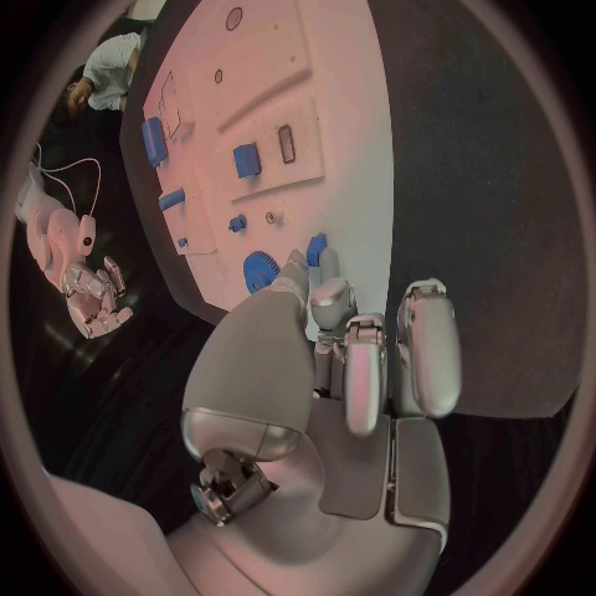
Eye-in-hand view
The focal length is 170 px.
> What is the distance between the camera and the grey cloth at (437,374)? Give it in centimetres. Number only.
No grey cloth in this image
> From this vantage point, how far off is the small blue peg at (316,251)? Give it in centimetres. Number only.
13.5
